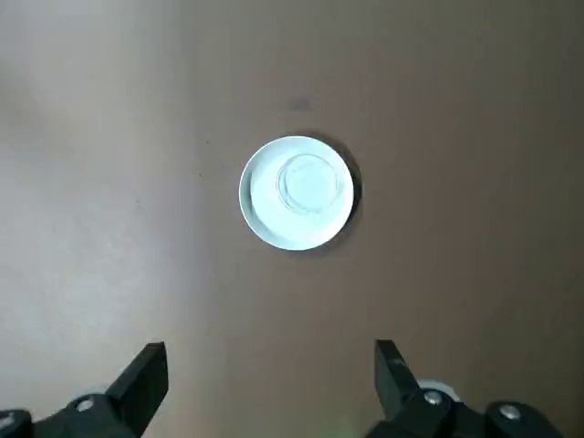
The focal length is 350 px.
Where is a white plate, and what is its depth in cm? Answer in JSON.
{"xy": [297, 182], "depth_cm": 58.1}
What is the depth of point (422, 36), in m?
0.55
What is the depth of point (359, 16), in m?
0.54
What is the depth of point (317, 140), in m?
0.57
